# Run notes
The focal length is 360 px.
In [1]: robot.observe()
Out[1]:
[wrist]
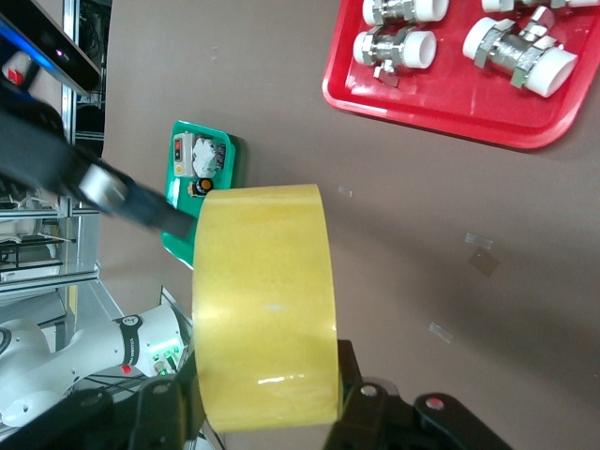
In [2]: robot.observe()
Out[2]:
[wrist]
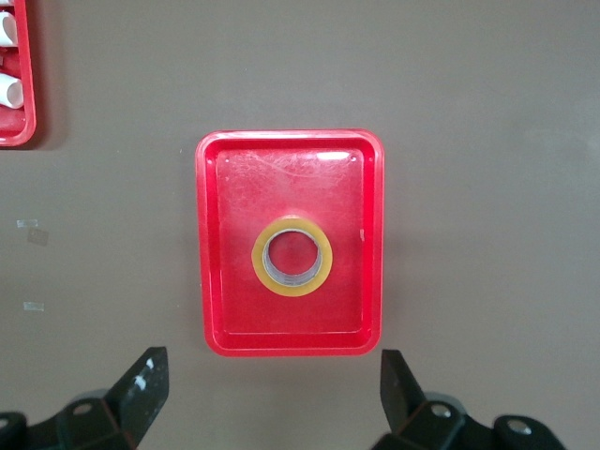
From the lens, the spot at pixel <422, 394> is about 11.7 cm away.
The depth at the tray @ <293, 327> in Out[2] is 57.0 cm.
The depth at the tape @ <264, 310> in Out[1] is 14.8 cm.
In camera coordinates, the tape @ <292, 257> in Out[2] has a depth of 55.5 cm.
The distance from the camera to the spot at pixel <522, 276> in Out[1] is 40.1 cm.
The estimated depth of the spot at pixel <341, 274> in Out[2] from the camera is 55.9 cm.
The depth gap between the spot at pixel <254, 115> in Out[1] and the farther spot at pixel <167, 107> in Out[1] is 25.2 cm.
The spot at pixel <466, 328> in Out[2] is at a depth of 57.0 cm.
